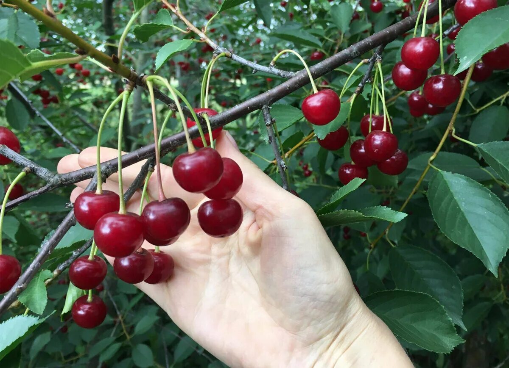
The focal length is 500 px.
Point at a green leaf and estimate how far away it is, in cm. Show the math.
Location: (415, 319)
Edge pixels: (371, 294), (460, 343)
Size in the image = √((460 − 371)² + (343 − 294)²) = 102 px
Actual size ≈ 5.5 cm
Depth = focal length × actual size / size in the image = 500 × 5.5 / 102 = 27.0 cm
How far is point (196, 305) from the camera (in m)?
0.345
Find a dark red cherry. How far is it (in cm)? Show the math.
Location: (119, 233)
Edge pixels: (95, 240), (142, 228)
Size in the image = √((142 − 95)² + (240 − 228)²) = 49 px
Actual size ≈ 2.0 cm
Depth = focal length × actual size / size in the image = 500 × 2.0 / 49 = 20.4 cm
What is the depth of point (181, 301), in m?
0.353
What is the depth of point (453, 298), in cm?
30.0
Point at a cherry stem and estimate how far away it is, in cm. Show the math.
Location: (155, 141)
Edge pixels: (147, 78), (162, 200)
Size in the image = √((162 − 147)² + (200 − 78)²) = 123 px
Actual size ≈ 5.1 cm
Depth = focal length × actual size / size in the image = 500 × 5.1 / 123 = 20.7 cm
